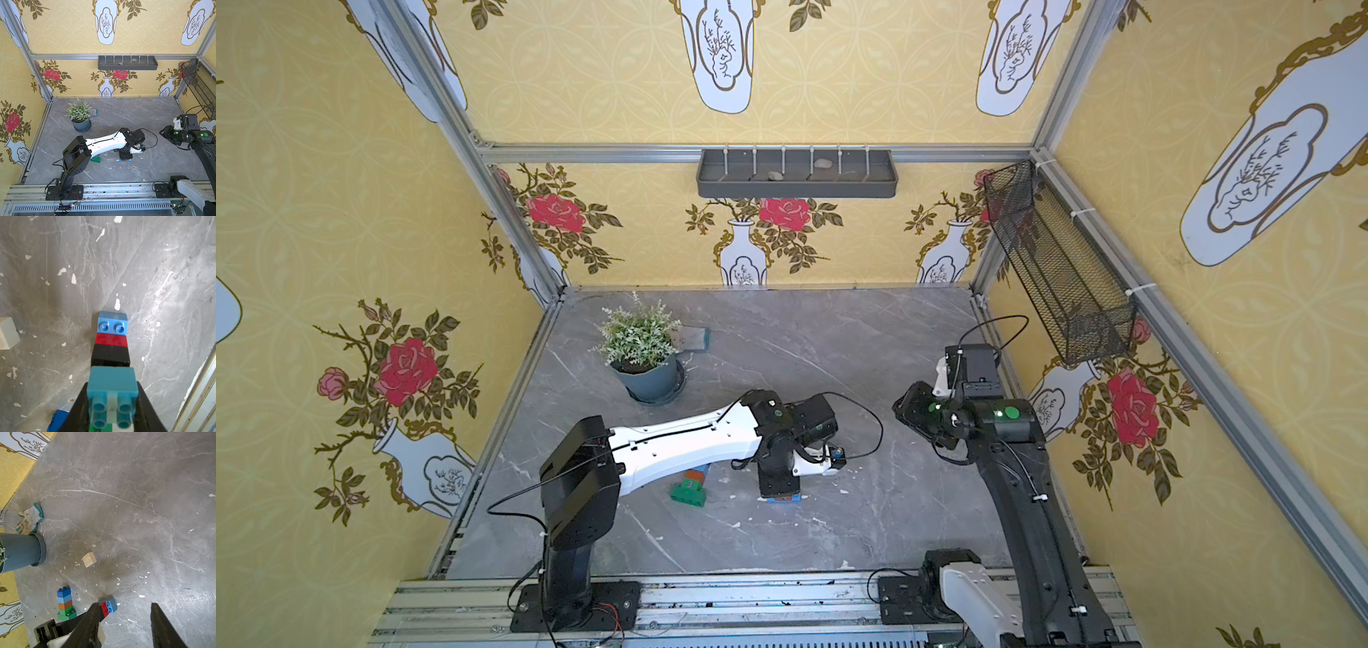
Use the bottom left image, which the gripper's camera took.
Distance the end effector must still advance to come level with the white brick seen at (89, 560), in inches? -> 9.3
If I wanted my jaws lined up with the white brick seen at (89, 560), how far would I slide sideways, in inches? Use signs: + is right. -> -3.9
